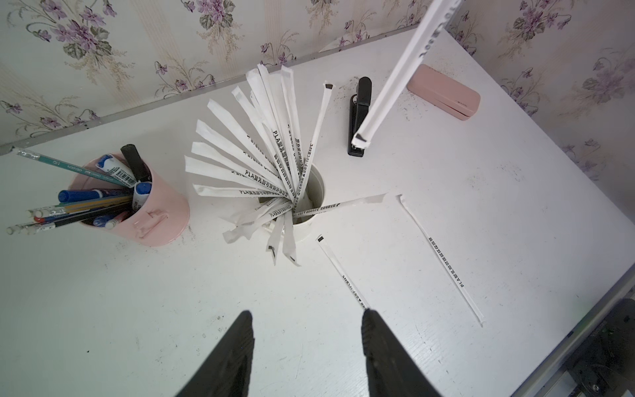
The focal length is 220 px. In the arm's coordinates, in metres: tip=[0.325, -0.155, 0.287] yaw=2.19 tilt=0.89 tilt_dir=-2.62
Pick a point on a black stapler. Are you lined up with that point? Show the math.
Black stapler: pixel (360, 100)
Going straight down, the gripper lands at: (292, 307)
Offset right in the picture ≈ 0.123 m
Offset up in the picture ≈ 0.351 m
Picture right, in the arm's axes = (cos(yaw), sin(yaw)) = (cos(2.19), sin(2.19)) = (-0.580, 0.814)
Picture up, in the arm's axes = (-sin(yaw), cos(yaw)) = (-0.814, -0.580)
Move = offset right · picture right + offset up · picture up = 0.123 · (-0.580, 0.814) + 0.351 · (-0.814, -0.580) = (-0.357, -0.103) m
Target = tip + move = (0.325, -0.155) + (-0.357, -0.103) = (-0.032, -0.258) m
Length of the move = √((-0.357)² + (-0.103)²) = 0.372 m
Lined up (within 0.02 m)? 0.372 ≥ 0.02, so no
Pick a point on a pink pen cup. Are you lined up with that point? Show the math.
Pink pen cup: pixel (155, 225)
Going straight down, the gripper lands at: (292, 307)
Offset right in the picture ≈ -0.190 m
Offset up in the picture ≈ 0.097 m
Picture right, in the arm's axes = (cos(yaw), sin(yaw)) = (cos(2.19), sin(2.19)) = (-0.580, 0.814)
Picture up, in the arm's axes = (-sin(yaw), cos(yaw)) = (-0.814, -0.580)
Move = offset right · picture right + offset up · picture up = -0.190 · (-0.580, 0.814) + 0.097 · (-0.814, -0.580) = (0.031, -0.211) m
Target = tip + move = (0.325, -0.155) + (0.031, -0.211) = (0.356, -0.366) m
Length of the move = √(0.031² + (-0.211)²) = 0.213 m
Lined up (within 0.02 m)? 0.213 ≥ 0.02, so no
